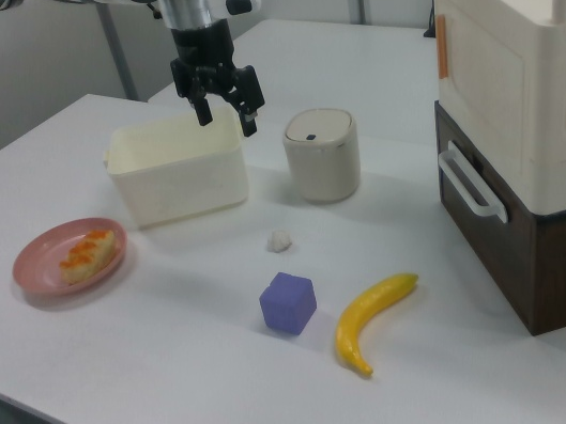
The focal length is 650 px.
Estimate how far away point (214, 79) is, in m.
0.89
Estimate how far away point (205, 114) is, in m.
0.97
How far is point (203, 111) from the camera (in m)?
0.97
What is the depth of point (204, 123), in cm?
97.3
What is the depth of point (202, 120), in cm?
96.8
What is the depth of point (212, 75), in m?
0.89
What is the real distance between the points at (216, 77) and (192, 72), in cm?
4.9
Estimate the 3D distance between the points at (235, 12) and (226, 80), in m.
0.10
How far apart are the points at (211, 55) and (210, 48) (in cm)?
0.9
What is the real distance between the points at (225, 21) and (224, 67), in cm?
6.1
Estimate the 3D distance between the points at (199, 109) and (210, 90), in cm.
5.8
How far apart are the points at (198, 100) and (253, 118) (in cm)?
10.2
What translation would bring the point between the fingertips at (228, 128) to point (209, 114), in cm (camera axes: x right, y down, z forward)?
-3.3, -2.2, 2.3
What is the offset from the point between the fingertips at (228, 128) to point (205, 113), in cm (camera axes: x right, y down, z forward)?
-3.7, -2.3, 1.7
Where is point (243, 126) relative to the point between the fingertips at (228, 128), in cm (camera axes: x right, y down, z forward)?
2.8, 0.0, -4.2
